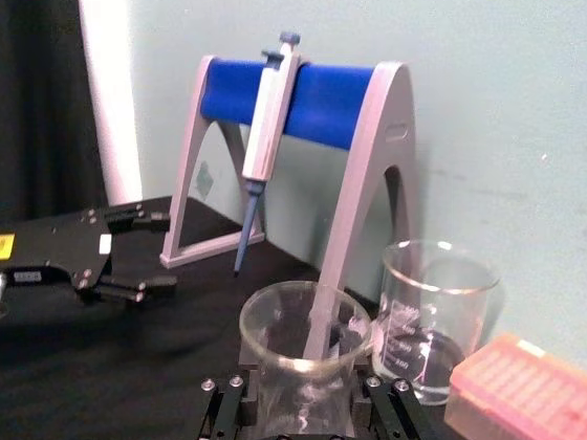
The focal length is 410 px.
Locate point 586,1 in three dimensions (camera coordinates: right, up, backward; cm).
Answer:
(20.0, 15.0, -28.5)

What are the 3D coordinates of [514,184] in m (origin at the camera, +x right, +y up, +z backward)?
(0.185, 0.030, -0.350)

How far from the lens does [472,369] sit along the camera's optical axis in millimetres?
324

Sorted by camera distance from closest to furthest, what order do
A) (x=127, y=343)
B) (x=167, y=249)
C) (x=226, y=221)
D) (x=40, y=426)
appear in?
(x=40, y=426)
(x=127, y=343)
(x=167, y=249)
(x=226, y=221)

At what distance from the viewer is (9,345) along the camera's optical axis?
39.6cm

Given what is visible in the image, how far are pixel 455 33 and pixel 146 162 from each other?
836 millimetres

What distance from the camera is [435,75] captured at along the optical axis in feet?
1.25

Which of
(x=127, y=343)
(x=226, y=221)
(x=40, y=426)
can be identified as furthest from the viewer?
(x=226, y=221)

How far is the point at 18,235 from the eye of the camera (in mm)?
318

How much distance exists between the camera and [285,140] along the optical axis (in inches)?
22.73

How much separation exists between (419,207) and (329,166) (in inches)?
5.43

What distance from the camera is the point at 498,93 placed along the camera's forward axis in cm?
34.2

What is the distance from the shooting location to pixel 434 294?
0.31 metres

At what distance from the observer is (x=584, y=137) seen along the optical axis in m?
0.30

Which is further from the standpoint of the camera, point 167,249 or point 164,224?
point 167,249

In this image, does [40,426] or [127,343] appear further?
[127,343]

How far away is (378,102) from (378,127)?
0.02m

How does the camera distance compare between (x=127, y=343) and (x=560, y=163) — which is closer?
(x=560, y=163)

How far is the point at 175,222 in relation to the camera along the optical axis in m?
0.54

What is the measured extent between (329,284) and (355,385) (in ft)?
0.67

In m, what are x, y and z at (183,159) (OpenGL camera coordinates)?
(-0.142, 0.078, -0.532)

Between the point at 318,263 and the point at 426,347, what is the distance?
0.836 ft

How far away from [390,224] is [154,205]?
473 mm
